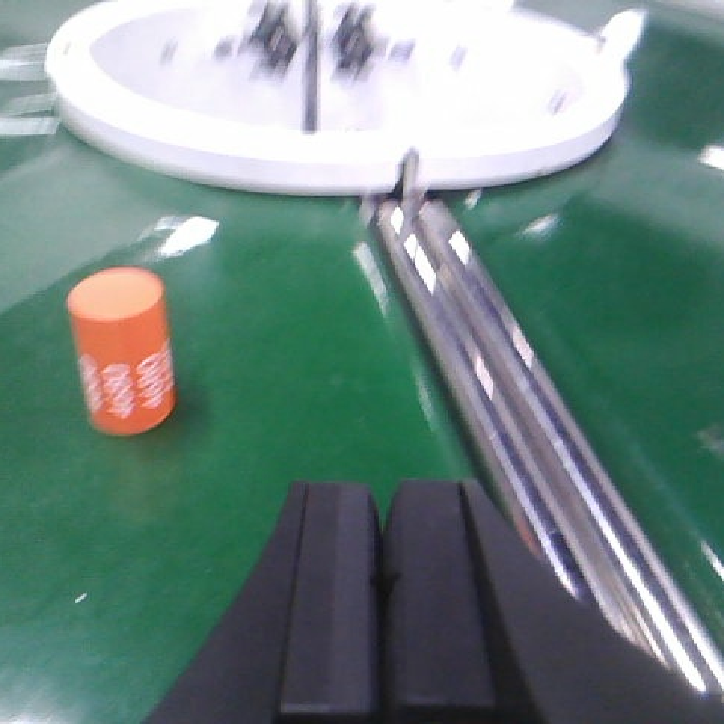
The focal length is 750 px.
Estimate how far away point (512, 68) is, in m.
1.005
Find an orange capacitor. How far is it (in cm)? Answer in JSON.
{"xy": [116, 308], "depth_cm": 37.3}
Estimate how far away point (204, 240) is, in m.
0.581
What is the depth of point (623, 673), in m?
0.071
